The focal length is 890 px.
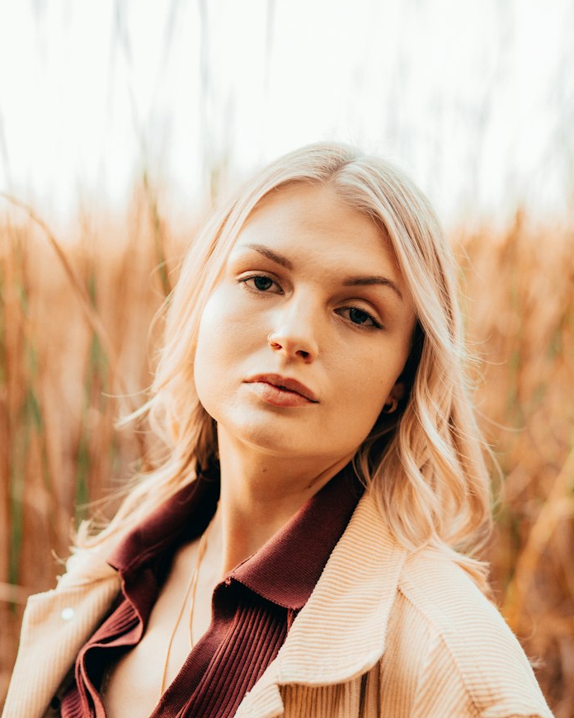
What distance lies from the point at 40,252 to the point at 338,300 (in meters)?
1.27

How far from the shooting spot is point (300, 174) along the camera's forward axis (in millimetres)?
833

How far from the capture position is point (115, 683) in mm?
877

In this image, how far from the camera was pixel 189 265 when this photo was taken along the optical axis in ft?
3.16

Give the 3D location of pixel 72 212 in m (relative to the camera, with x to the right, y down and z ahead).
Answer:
(-0.37, -0.25, 1.58)

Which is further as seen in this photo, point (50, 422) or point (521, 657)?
point (50, 422)

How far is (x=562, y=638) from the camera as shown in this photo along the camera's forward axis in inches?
63.8

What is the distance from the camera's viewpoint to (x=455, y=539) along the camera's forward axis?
0.95 metres

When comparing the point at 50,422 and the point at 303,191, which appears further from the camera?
the point at 50,422

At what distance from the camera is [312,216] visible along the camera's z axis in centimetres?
81

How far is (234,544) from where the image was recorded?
876mm

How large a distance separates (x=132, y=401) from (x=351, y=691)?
1008mm

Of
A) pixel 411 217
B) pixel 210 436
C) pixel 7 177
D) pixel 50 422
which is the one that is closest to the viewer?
pixel 411 217

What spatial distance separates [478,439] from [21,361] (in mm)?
715

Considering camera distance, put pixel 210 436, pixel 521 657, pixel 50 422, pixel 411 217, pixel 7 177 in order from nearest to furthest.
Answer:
1. pixel 521 657
2. pixel 411 217
3. pixel 210 436
4. pixel 7 177
5. pixel 50 422

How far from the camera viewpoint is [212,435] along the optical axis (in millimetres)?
1016

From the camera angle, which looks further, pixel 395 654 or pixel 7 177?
pixel 7 177

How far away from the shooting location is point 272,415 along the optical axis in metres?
0.76

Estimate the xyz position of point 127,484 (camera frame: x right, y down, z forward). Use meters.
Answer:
(-0.24, 0.19, 1.36)

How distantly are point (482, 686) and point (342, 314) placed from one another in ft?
1.11

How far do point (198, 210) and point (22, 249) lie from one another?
636 mm

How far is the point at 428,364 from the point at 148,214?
0.76 meters

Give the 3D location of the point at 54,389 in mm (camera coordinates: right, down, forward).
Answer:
(-444, 60, 1707)
